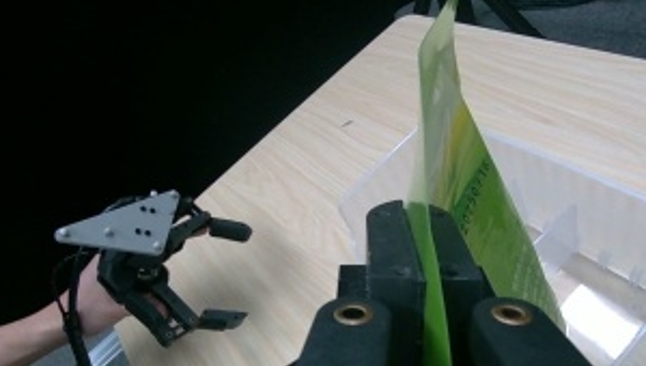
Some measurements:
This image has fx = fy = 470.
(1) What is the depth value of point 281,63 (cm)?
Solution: 118.4 cm
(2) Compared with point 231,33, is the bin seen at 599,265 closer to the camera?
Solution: yes
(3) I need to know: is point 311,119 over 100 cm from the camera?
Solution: no
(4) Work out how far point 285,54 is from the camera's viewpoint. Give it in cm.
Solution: 118.2 cm
